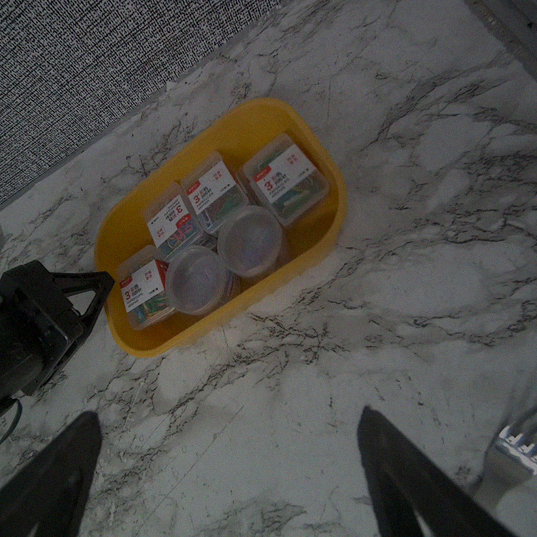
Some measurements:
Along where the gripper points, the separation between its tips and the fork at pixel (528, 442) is 6.9 centimetres.
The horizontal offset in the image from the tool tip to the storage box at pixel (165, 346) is 6.0 centimetres to the left.
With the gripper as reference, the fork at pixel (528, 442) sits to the right.
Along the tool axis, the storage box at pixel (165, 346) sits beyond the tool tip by 14.7 centimetres.
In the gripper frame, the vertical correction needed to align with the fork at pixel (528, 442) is 10.5 centimetres down.
